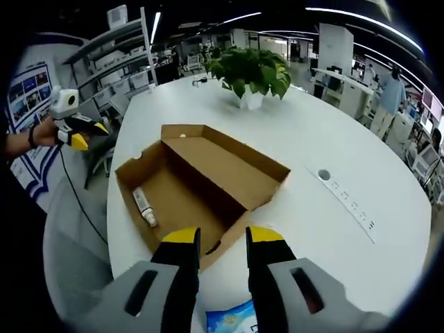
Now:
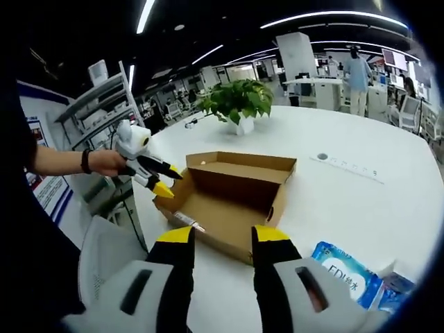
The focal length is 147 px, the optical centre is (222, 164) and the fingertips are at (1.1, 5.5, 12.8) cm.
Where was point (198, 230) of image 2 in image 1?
[146, 220]
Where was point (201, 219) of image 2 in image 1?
[158, 205]
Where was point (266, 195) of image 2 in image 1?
[231, 211]
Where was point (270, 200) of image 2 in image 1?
[232, 219]
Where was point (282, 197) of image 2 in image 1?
[243, 223]
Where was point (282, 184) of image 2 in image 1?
[249, 210]
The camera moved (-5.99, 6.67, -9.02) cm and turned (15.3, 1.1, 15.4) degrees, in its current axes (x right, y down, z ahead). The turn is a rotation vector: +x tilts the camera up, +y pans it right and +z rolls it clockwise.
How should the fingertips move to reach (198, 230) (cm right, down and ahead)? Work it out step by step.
Same point in image 1: (146, 220)
Lens distortion: too large to triangulate
Depth by eye ≈ 25.3 cm
Right of the camera ≈ -4.5 cm
Down from the camera ≈ 12.4 cm
Offset = (right, down, depth) − fingertips = (-4.5, 12.4, 25.3) − (1.1, 5.5, 12.8) = (-5.6, 6.9, 12.5) cm
Between the fingers? no
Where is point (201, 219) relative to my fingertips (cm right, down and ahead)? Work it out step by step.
Same point in image 1: (158, 205)
Lens distortion: small
Without the rotation = (158, 205) rotated by (-15.3, -1.1, -15.4) degrees = (166, 271)
Disparity in y = 271 − 219 = 52 px
Pixels from centre = 271 − 164 = 107 px
Depth = (focal length × move down − pixels from centre × move ahead) / disparity = (147 × 6.67 − 107 × (-9.02)) / 52 = (980.49 − (-965.14)) / 52 = 1945.63 / 52 = 37.4 cm
Right of the camera ≈ -5.7 cm
Down from the camera ≈ 14.9 cm
Offset = (right, down, depth) − fingertips = (-5.7, 14.9, 37.4) − (1.1, 5.5, 12.8) = (-6.8, 9.4, 24.6) cm
Between the fingers? no
